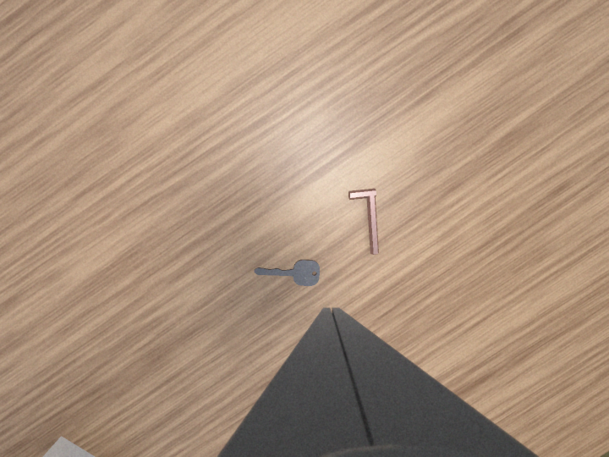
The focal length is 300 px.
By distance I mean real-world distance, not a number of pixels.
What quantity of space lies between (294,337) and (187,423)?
0.129 meters

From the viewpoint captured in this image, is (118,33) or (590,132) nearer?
(118,33)

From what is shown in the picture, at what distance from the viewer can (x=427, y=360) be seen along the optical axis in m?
0.281

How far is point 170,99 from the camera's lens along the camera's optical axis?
0.232 meters

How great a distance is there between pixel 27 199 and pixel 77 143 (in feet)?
0.200

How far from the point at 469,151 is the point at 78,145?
31.9 cm

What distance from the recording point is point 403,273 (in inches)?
10.47

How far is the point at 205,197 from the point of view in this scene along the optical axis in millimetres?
245

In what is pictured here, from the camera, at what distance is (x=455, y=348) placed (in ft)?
0.920

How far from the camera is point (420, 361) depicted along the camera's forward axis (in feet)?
0.919

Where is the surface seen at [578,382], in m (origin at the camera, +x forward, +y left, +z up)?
(0.295, -0.273, -0.153)

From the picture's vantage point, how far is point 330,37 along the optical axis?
0.763 ft

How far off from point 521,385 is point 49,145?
1.545 ft

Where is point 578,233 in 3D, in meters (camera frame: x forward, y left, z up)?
(0.271, -0.251, -0.004)

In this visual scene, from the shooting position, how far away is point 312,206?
0.252m

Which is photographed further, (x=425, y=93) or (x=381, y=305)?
(x=381, y=305)

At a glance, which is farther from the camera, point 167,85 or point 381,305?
point 381,305
